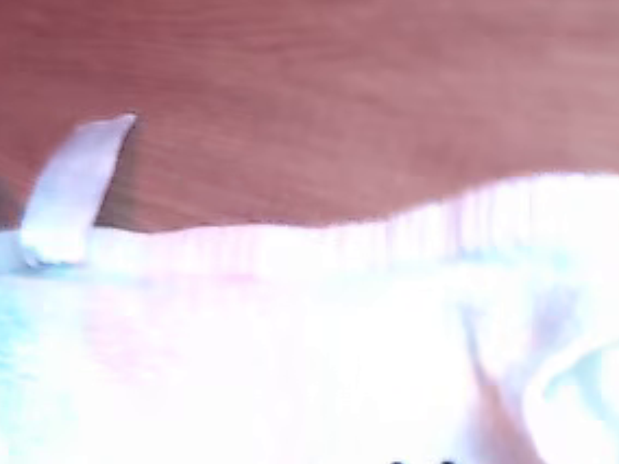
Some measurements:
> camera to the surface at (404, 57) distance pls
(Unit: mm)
approximately 247mm
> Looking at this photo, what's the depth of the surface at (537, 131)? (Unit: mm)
approximately 217mm
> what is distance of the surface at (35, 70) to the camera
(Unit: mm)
approximately 354mm
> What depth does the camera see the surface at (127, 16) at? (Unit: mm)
approximately 327mm
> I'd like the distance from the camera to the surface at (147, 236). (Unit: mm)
approximately 295mm
